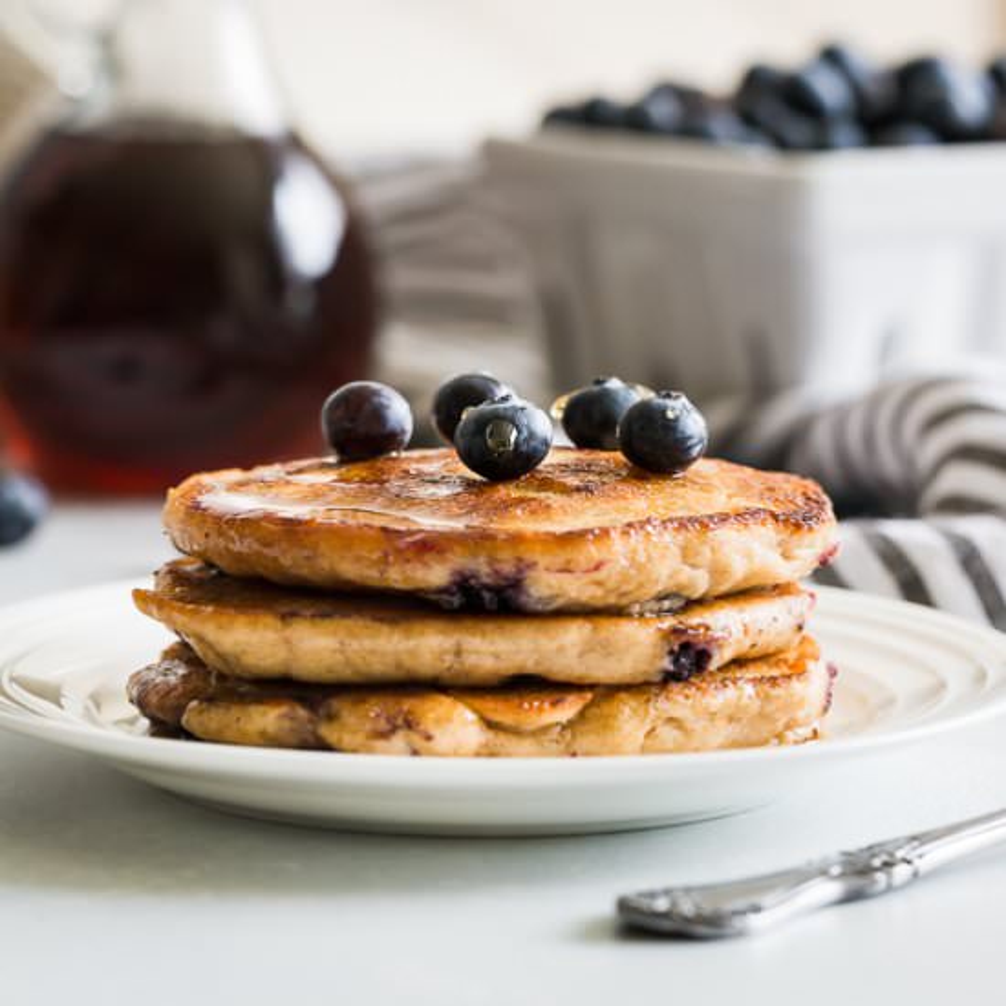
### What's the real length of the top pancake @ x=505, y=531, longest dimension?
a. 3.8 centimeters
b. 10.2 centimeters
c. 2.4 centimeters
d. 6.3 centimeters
b

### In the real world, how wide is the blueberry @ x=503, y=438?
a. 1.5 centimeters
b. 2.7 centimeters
a

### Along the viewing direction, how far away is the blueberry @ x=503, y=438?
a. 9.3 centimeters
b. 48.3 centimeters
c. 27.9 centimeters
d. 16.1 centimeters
b

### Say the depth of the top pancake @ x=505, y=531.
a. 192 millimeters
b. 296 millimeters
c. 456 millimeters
c

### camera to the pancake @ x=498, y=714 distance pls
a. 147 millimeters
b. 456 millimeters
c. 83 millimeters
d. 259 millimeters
b

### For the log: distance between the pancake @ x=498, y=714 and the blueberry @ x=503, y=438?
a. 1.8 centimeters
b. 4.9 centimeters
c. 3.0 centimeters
b

